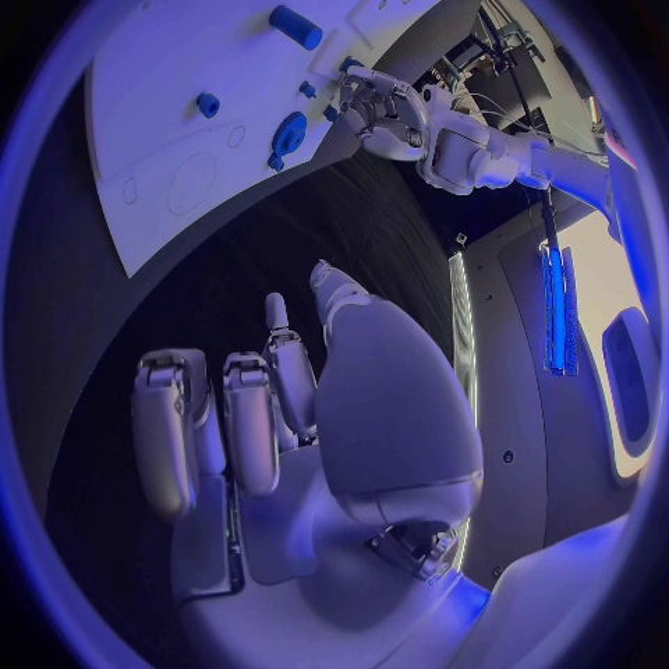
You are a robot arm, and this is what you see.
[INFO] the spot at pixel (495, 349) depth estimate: 120.3 centimeters.
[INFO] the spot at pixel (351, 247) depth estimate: 95.1 centimeters.
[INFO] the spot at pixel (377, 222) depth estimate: 124.9 centimeters.
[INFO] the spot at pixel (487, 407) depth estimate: 104.8 centimeters.
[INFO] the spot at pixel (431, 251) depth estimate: 196.6 centimeters.
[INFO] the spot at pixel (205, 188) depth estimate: 16.5 centimeters.
